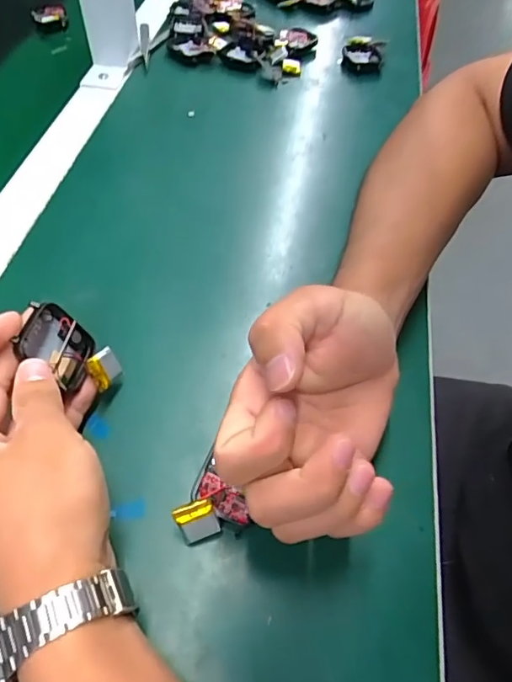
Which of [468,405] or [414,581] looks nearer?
[414,581]

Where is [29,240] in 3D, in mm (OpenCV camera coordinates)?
(-170, -76, 374)

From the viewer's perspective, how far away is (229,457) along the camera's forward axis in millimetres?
202

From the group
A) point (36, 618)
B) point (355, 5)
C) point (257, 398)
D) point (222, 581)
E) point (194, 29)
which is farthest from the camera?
point (355, 5)

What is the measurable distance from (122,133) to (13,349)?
0.267 m

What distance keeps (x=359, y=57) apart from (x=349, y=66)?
0.016 meters

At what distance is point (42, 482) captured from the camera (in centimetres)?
19.5

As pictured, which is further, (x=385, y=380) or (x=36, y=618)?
(x=385, y=380)

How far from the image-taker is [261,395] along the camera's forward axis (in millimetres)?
219

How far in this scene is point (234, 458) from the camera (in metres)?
0.201

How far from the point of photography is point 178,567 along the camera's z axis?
0.811ft

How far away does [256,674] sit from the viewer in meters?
0.221

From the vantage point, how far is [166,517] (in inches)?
10.19

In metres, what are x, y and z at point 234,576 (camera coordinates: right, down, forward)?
(-0.011, 0.116, 0.246)

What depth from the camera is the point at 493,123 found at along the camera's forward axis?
0.354 meters

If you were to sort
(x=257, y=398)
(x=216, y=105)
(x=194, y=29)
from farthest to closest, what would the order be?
(x=194, y=29)
(x=216, y=105)
(x=257, y=398)

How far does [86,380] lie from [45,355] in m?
0.027

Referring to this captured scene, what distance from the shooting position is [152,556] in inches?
9.83

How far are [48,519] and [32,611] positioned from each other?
0.031m

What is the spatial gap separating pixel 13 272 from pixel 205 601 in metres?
0.260

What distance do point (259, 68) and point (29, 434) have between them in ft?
1.494

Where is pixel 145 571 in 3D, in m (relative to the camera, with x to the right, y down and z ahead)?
(-0.055, 0.114, 0.246)
